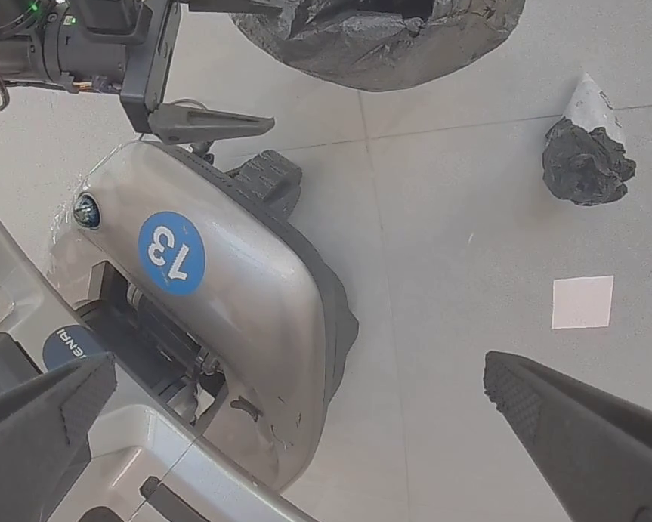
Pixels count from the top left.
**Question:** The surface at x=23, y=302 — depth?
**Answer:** Depth: 0.386 meters.

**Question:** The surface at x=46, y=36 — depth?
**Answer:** Depth: 0.180 meters.

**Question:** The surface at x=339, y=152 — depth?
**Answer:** Depth: 0.569 meters.

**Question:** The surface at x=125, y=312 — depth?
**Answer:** Depth: 0.547 meters.

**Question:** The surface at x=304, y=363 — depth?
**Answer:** Depth: 0.456 meters.

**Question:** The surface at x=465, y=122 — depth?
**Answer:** Depth: 0.484 meters.

